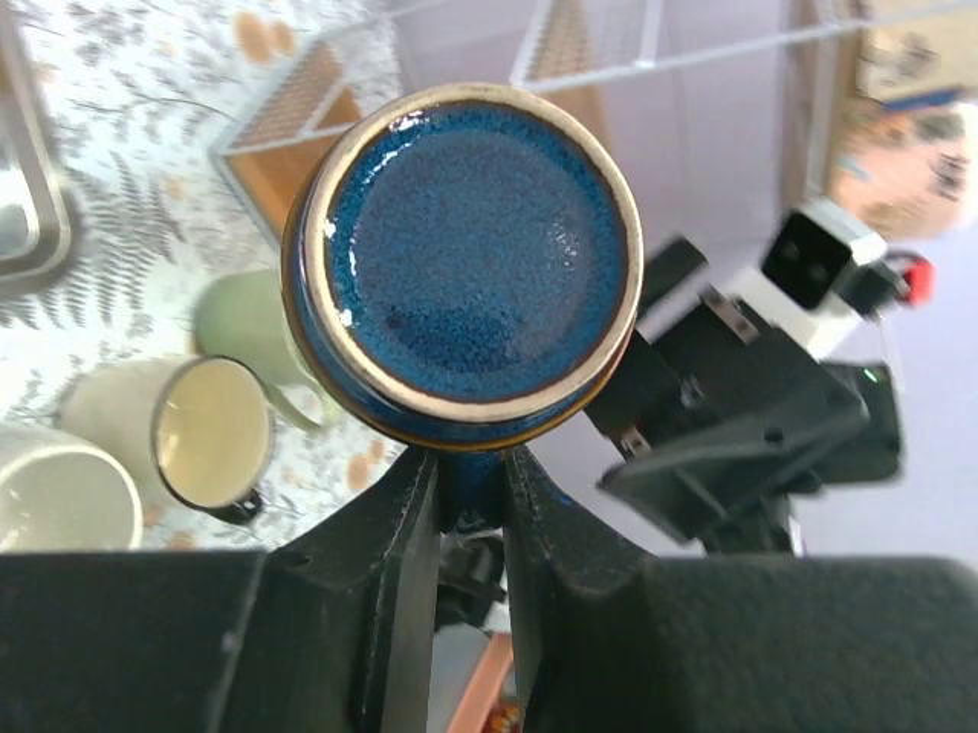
Which way should a virtual pan shift the view, left or right, so that the metal tray at 35,217 drifts toward the centre? -> Left
Switching sharp focus from the blue mug at 463,237 to the green mug at 239,316, should the focus distance move farther or nearer? -> Farther
Approaching the green mug at 239,316 to sweep it over to the blue mug at 463,237: come at it from the right or left, in camera terms? -> Left
For a viewer looking at a mirror reflection of this photo, which item sits on the left-hand side, the blue mug at 463,237 or the green mug at 239,316? -> The blue mug
Compared with the left side of the image, does the right side show less or more of the metal tray at 35,217? -> Less
